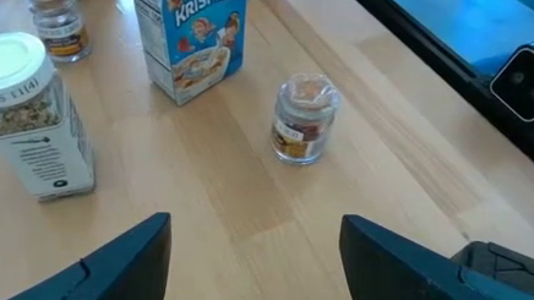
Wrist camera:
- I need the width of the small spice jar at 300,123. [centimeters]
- Approx. 3.9 cm
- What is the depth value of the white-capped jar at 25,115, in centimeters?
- Approx. 20.6 cm
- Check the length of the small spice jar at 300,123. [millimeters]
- Approx. 65 mm
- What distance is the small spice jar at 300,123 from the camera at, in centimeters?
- Approx. 25.8 cm
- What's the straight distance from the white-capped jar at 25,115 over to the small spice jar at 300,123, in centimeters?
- Approx. 16.3 cm
